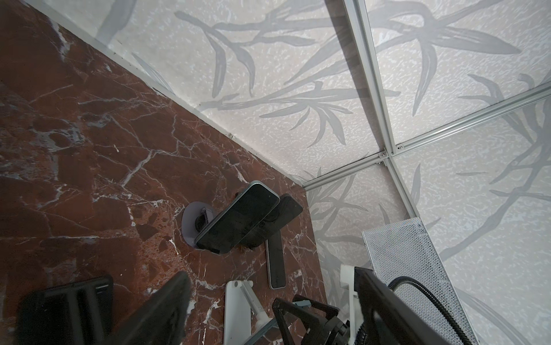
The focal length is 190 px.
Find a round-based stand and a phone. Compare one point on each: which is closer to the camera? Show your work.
Round-based stand: at (198, 209), depth ≈ 38.1 cm
Phone: at (257, 200), depth ≈ 31.3 cm
Comparison: 31.3 < 38.1
Answer: phone
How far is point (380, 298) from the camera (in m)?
0.075
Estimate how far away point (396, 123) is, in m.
0.657
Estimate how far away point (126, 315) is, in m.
0.241
